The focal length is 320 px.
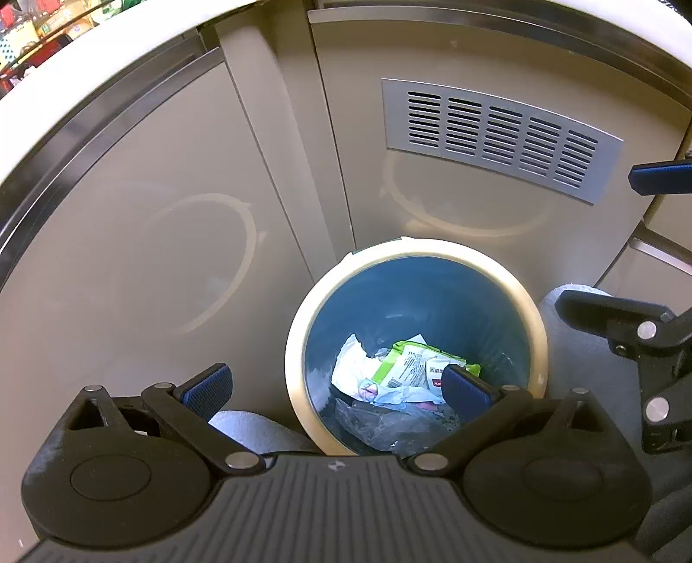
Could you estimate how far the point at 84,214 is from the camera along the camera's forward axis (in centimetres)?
16.5

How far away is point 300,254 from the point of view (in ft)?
1.57

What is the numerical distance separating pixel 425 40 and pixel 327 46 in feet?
0.32

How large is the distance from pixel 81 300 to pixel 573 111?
1.362 ft

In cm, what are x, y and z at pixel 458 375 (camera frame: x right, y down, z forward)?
(4.4, 3.2, 11.8)

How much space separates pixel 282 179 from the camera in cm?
38.8

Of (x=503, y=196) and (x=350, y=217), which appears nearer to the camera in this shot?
(x=503, y=196)

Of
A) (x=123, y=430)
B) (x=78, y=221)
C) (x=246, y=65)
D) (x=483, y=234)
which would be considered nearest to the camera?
(x=123, y=430)

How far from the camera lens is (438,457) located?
62mm

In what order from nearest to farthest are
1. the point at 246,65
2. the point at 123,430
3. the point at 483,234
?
the point at 123,430, the point at 246,65, the point at 483,234

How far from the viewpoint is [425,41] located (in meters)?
0.20

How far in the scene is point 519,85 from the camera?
200mm

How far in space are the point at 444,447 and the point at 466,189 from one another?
1.054 feet

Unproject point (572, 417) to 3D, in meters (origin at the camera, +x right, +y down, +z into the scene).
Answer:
(0.064, 0.035, 0.070)

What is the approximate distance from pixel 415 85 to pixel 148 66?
225 millimetres

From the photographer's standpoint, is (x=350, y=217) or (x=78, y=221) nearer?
(x=78, y=221)

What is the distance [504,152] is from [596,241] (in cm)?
14.8

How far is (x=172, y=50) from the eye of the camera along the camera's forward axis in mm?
168

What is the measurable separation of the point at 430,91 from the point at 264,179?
20.7 centimetres

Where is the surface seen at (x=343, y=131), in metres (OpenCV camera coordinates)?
(-0.001, -0.184, 0.339)

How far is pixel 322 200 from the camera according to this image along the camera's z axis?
1.538ft

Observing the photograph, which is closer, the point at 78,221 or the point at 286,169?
the point at 78,221

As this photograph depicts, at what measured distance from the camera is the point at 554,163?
242 millimetres
